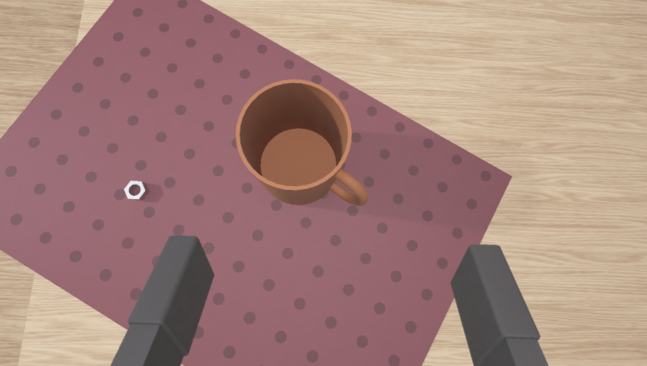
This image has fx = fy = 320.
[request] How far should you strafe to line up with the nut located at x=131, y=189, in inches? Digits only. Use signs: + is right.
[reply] -9
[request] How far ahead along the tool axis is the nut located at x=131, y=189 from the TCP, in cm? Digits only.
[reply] 18
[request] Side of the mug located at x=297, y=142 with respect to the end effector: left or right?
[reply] left
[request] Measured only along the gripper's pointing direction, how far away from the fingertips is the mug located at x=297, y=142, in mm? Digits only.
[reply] 233
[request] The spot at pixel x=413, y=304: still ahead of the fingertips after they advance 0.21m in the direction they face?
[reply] no
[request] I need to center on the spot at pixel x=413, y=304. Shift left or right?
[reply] right
